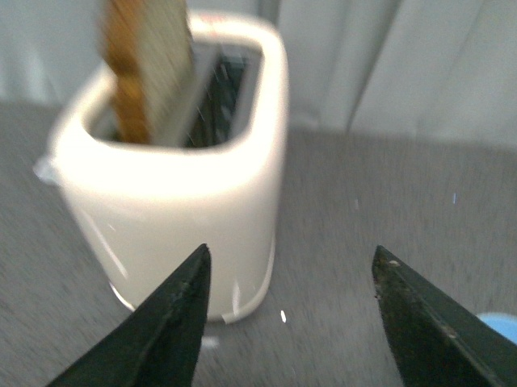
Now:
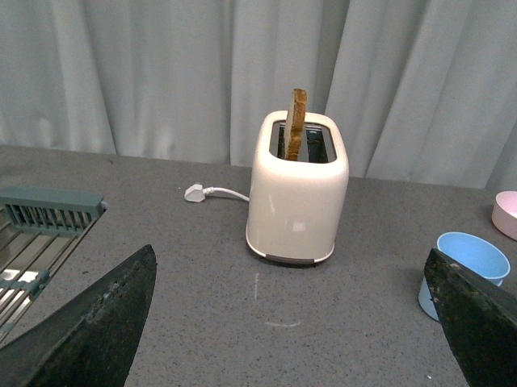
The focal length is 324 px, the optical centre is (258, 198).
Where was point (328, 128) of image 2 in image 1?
[259, 53]
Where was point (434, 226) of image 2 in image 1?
[448, 223]
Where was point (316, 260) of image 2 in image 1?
[226, 316]
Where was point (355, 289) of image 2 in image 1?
[295, 373]
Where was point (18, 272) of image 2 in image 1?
out of view
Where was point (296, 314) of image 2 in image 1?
out of view
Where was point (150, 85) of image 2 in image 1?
out of view
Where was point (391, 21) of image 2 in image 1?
out of view
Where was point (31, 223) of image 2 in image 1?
out of view
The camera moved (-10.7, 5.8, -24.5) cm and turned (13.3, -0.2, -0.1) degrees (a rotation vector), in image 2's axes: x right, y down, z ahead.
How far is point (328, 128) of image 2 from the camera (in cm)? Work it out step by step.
In image 1: (259, 53)
Lens distortion: small
Corrected for the turn = (259, 53) rotated by (-13.3, 0.2, 0.1) degrees = (260, 136)
Shift in x = 260 - 328 = -68 px
Pixels from centre = 260 - 258 = 2 px
Depth = (focal length * move right - pixels from centre * move ahead) / shift = (324 * (-10.7) - 2 * (-24.5)) / (-68) = (-3466.8 - (-49)) / (-68) = -3417.8 / (-68) = 50.3 cm
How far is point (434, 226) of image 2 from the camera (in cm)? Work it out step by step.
In image 1: (448, 223)
Lens distortion: small
Corrected for the turn = (448, 223) rotated by (-13.3, 0.2, 0.1) degrees = (458, 302)
Shift in y = 302 - 226 = 76 px
Pixels from centre = 302 - 198 = 104 px
Depth = (focal length * move down - pixels from centre * move ahead) / shift = (324 * 5.8 - 104 * (-24.5)) / 76 = (1879.2 - (-2548)) / 76 = 4427.2 / 76 = 58.3 cm
